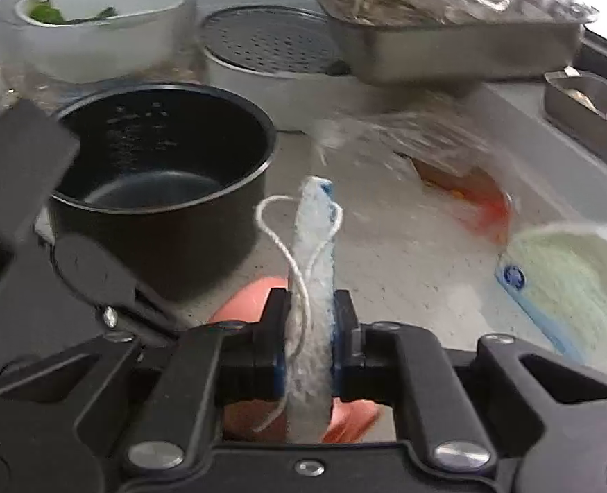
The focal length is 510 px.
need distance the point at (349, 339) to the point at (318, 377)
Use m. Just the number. 0.012
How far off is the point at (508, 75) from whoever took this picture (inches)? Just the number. 22.2
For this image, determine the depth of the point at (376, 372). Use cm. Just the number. 9.8
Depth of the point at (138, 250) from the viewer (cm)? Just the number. 35.8
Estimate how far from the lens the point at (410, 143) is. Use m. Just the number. 0.511
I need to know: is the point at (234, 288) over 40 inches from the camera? no
